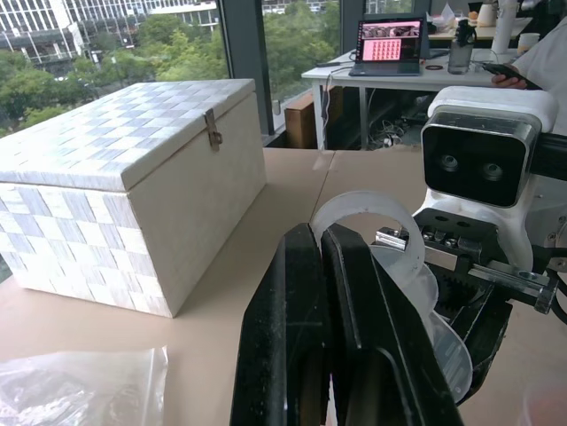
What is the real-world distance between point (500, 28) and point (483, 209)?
5.444 ft

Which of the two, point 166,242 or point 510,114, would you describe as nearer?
point 510,114

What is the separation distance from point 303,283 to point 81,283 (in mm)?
391

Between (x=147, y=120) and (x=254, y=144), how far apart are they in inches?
6.81

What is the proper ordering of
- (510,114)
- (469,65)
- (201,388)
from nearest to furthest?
(510,114) < (201,388) < (469,65)

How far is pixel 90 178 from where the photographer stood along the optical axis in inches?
11.73

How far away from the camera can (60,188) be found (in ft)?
1.04

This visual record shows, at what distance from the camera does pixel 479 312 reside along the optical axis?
135 millimetres

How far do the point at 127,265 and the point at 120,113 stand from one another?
20.1 cm

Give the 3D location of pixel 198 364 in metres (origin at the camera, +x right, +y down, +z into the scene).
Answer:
(-0.078, 0.133, 0.307)

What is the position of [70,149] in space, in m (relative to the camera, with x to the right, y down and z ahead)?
(-0.207, -0.061, 0.332)

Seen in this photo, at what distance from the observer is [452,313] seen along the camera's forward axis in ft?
0.50

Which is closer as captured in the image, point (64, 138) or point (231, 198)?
point (64, 138)

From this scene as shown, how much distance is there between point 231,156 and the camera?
1.521 ft

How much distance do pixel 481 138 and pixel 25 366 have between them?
351mm

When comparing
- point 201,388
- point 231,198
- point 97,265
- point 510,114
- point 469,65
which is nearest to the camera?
point 510,114

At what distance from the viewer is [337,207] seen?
0.11 meters

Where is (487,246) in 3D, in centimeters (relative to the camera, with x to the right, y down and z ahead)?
(8.5, 1.4, 14.7)

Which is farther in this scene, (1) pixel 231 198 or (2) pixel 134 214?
(1) pixel 231 198

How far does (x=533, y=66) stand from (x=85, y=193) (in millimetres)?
1254

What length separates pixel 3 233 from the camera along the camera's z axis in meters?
0.37

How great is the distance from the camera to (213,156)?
422mm

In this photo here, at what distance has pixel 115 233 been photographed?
32.9cm
